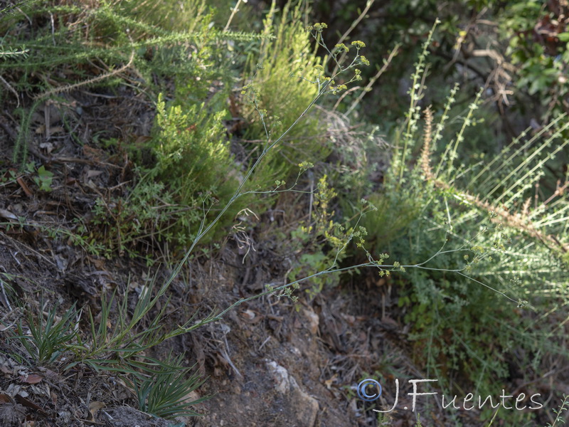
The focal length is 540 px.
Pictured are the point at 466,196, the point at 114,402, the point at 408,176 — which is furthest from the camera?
the point at 408,176

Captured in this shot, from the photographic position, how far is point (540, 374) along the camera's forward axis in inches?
135

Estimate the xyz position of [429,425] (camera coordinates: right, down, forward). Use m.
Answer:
(0.76, 1.12, 2.83)

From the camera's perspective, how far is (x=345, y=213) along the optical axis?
10.5 ft

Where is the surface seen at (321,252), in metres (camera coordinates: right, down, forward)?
(0.20, 0.21, 2.89)

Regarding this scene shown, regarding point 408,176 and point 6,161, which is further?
point 408,176

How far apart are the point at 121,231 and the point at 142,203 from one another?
15 centimetres

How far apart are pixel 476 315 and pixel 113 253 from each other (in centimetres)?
219

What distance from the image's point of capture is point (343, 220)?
318 cm

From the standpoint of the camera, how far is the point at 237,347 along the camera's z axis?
2424 mm

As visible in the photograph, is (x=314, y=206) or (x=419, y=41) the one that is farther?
(x=419, y=41)

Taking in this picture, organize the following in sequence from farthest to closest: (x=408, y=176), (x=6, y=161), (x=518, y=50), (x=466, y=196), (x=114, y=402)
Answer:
1. (x=518, y=50)
2. (x=408, y=176)
3. (x=466, y=196)
4. (x=6, y=161)
5. (x=114, y=402)

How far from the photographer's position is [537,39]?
4.25 m

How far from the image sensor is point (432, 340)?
3092 millimetres

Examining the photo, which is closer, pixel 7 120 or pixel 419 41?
pixel 7 120

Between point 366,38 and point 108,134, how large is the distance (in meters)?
3.20

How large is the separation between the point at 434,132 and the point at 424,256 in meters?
0.92

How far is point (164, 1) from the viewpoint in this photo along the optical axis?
3061 mm

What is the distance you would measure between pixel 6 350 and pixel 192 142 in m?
1.16

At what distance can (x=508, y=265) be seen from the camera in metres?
2.96

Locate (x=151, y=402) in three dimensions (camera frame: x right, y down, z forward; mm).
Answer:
(-433, 613, 1740)

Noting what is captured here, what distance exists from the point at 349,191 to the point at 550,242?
1.20 m

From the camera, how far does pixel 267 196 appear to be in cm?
275
